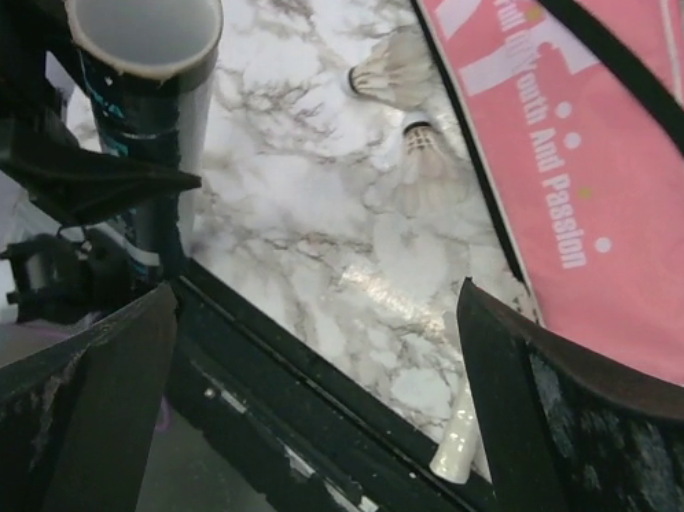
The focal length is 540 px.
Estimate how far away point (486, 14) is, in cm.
44.0
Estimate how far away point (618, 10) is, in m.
0.38
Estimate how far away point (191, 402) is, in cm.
59.5
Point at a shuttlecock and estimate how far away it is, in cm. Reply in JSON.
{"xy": [399, 76], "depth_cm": 48.6}
